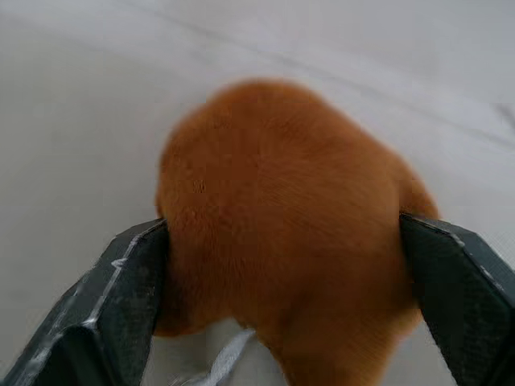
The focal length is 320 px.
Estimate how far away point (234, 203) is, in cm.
8.5
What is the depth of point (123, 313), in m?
0.064
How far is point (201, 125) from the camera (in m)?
0.098
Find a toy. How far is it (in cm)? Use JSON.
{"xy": [282, 233], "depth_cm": 8.3}
